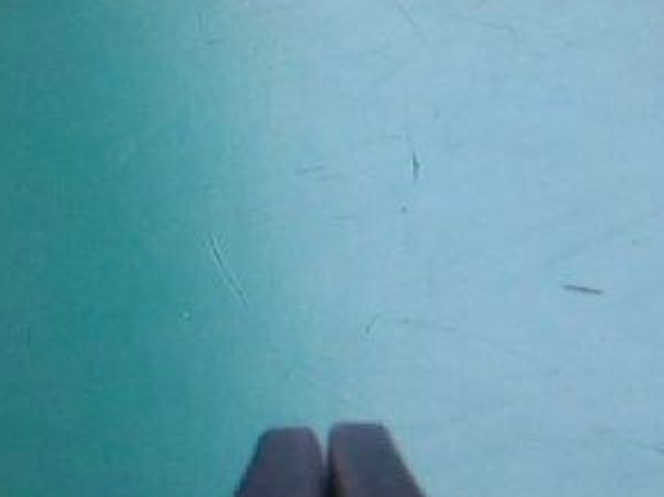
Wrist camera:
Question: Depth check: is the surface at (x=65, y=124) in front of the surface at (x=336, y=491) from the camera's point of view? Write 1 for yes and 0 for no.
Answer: 0

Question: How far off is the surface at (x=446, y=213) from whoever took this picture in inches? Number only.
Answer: 10.9

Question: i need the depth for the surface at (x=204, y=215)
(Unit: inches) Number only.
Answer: 10.9

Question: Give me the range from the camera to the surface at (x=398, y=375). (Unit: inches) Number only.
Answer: 10.3

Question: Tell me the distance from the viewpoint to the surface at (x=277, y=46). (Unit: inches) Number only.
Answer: 11.6

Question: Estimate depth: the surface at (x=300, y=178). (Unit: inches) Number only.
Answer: 11.1

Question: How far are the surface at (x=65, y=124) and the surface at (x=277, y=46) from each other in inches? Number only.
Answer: 2.3

